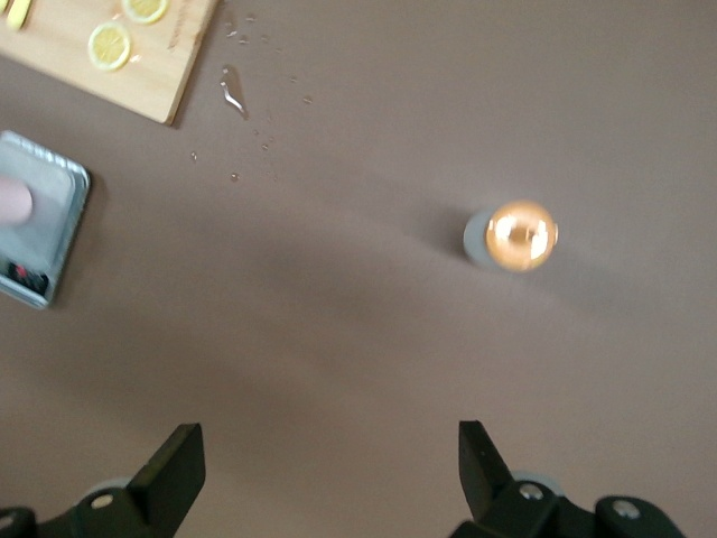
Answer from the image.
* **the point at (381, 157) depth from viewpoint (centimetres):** 52
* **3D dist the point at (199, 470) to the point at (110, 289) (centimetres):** 53
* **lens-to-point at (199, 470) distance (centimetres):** 15
